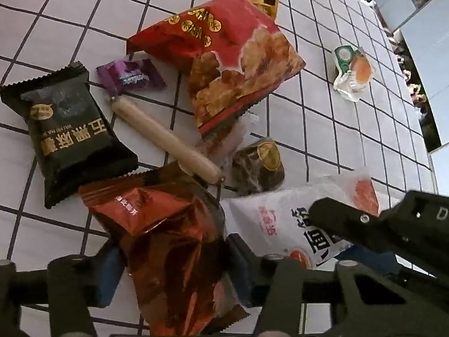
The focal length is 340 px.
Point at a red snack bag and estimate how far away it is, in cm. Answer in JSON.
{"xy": [235, 56], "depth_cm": 18.4}
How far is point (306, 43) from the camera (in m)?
0.313
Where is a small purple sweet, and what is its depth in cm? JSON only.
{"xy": [120, 76], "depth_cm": 20.3}
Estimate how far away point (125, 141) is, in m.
0.201
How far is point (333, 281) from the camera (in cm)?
8.3
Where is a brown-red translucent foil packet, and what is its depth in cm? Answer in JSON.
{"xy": [165, 223], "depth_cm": 12.6}
